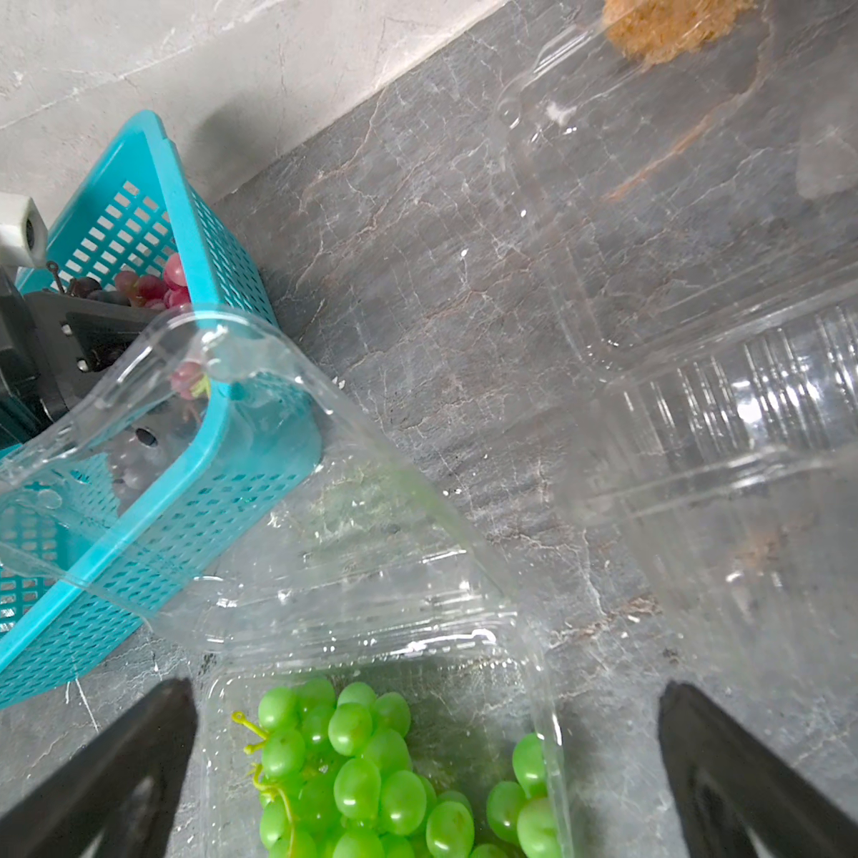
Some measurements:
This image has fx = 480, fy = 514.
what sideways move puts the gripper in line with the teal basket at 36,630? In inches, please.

left: 7.9 in

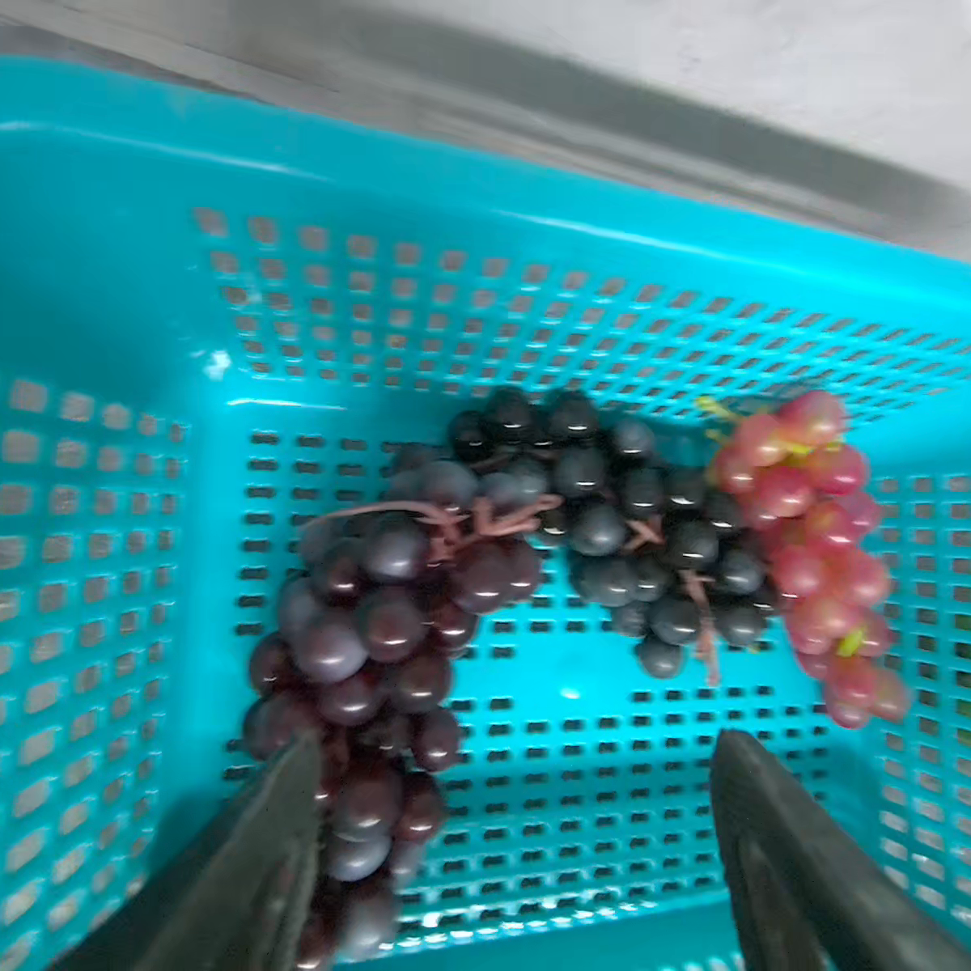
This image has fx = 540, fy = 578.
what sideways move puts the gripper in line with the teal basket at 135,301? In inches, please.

left: 3.8 in

